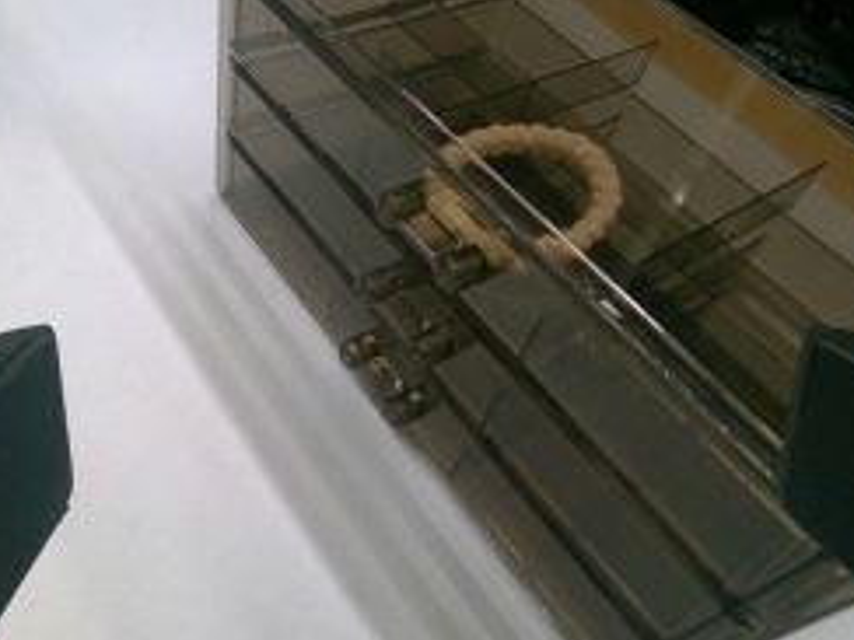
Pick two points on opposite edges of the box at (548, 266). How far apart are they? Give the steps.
Physical size: about 16.5 cm
Edge pixels: (399, 428), (744, 56)
Size in the image = sqrt((744 - 399)^2 + (428 - 56)^2) = 507 px
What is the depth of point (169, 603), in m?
0.212
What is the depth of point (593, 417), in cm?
17.8
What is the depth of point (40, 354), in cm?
8.4
